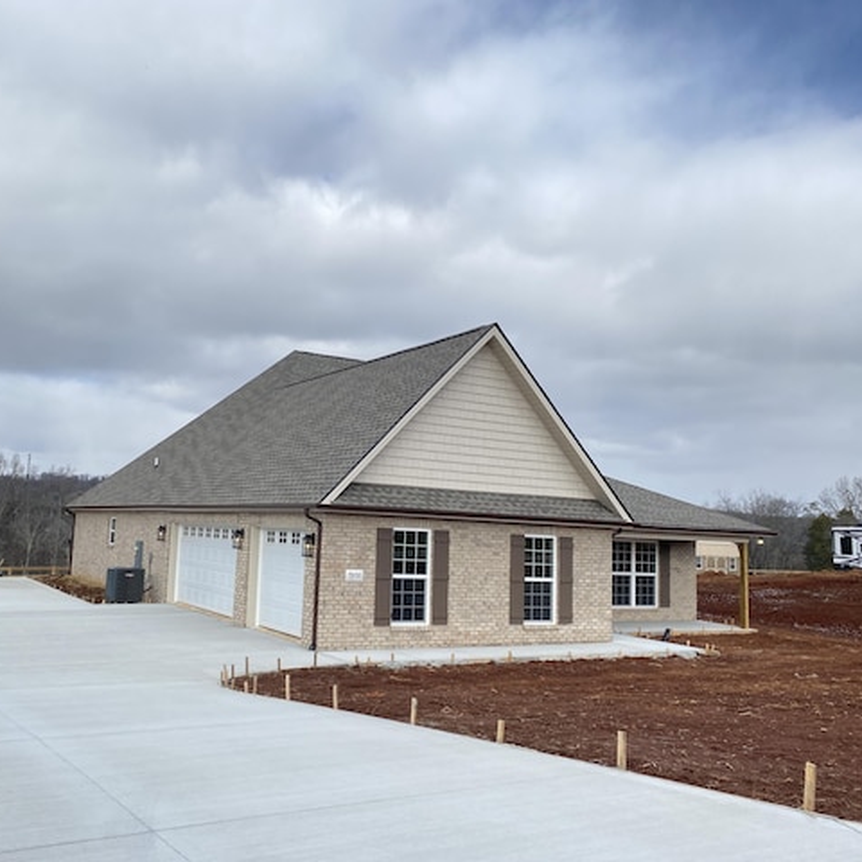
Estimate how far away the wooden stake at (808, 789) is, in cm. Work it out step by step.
Endpoints: (810, 761), (808, 811)
Actual span: about 38.1 cm
Span in the image = sqrt((810 - 808)^2 + (811 - 761)^2) = 50 px
Focal length: about 830 px
Depth = focal length * actual span / span in the image = 830 * 38.1 / 50 = 632.5 cm
